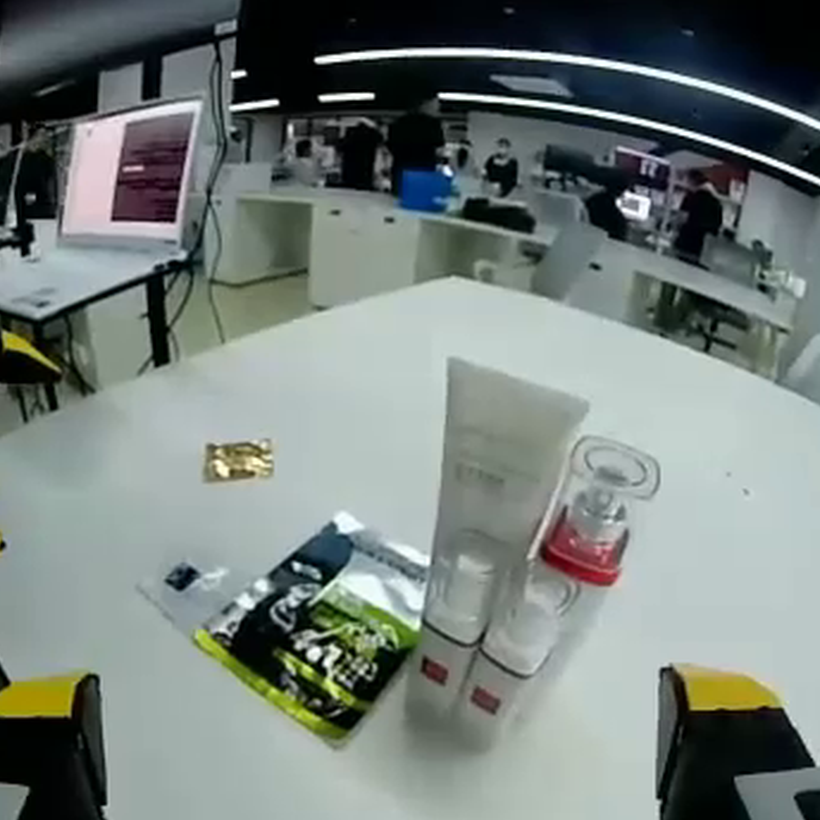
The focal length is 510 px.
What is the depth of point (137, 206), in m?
0.637
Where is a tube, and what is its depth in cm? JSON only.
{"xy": [513, 427], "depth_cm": 20.1}
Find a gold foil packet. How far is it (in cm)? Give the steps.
Location: (237, 458)
Edges: (207, 463), (273, 458)
Span in pixels = √((273 - 207)² + (463 - 458)²) = 66 px
True span ≈ 6.4 cm
Depth = focal length · true span / span in pixels = 510 · 6.4 / 66 = 49.5 cm
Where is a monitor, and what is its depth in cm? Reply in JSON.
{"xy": [132, 156], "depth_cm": 61.4}
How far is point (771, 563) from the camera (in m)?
0.378
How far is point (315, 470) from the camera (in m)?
0.460
